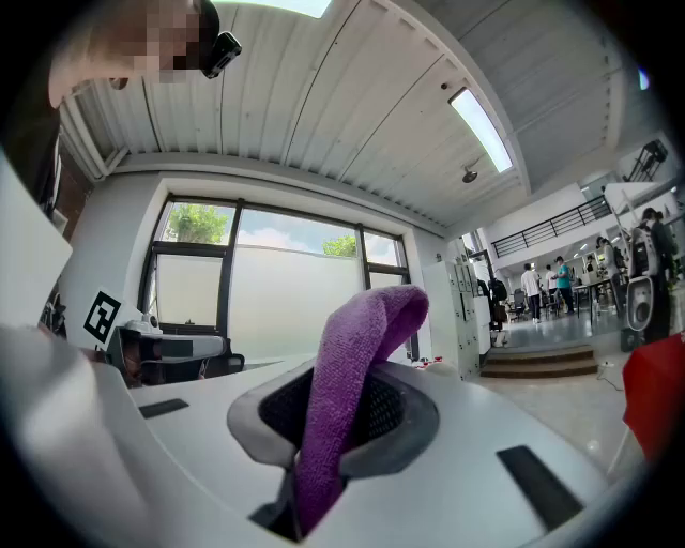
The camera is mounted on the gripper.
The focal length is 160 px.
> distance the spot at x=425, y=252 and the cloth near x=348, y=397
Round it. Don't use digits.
three hundred two centimetres
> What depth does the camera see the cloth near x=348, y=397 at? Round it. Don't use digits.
seven centimetres
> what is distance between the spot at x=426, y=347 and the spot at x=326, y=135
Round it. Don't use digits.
three hundred two centimetres
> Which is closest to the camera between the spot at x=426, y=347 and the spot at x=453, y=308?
the spot at x=453, y=308
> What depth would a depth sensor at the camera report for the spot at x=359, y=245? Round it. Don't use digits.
two hundred thirty-four centimetres
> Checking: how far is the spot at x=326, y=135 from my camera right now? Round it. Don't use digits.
one hundred thirty-one centimetres
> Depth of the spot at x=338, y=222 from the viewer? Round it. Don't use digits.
two hundred thirty centimetres
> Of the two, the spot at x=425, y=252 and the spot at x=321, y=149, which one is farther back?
the spot at x=425, y=252
